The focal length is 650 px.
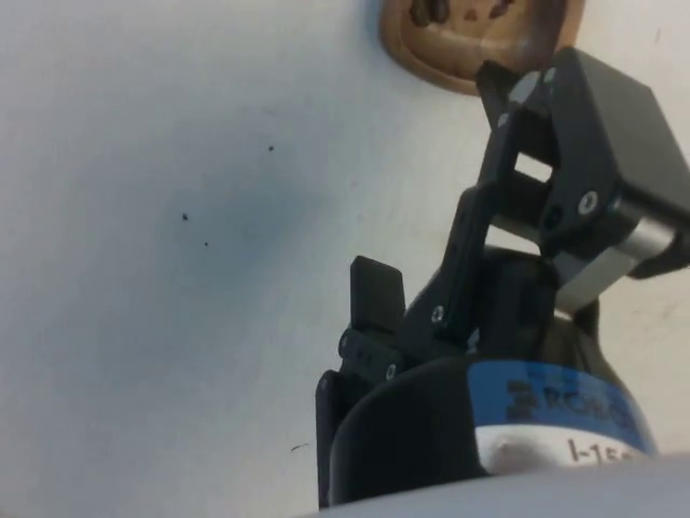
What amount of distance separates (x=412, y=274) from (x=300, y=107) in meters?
0.11

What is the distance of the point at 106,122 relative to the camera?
1.002 ft

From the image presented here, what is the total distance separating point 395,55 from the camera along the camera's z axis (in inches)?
10.34

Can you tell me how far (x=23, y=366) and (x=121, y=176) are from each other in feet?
0.53

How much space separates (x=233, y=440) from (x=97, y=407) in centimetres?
9.0

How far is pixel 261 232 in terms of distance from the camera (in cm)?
33.9

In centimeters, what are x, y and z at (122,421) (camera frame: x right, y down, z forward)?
(-14.8, 10.0, 43.6)

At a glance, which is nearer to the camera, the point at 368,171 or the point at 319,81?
the point at 319,81

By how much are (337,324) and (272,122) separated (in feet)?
0.42

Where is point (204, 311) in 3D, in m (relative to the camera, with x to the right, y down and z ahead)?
(-0.081, 0.023, 0.374)

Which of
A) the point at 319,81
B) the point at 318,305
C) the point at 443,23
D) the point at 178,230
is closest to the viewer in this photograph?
the point at 443,23

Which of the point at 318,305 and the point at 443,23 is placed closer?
the point at 443,23

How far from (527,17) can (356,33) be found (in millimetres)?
70

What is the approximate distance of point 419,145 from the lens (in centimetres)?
30.5

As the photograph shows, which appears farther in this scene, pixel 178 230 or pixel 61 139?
pixel 178 230

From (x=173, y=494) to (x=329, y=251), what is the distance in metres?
0.25

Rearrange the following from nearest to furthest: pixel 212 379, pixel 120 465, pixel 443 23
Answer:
pixel 443 23 < pixel 212 379 < pixel 120 465

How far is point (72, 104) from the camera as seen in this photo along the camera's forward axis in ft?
0.99

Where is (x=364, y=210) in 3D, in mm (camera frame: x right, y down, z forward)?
(9, -30, 328)

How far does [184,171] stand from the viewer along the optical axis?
319mm

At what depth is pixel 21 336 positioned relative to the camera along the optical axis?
0.39 meters

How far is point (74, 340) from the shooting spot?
0.39 metres

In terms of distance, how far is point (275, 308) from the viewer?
0.37m
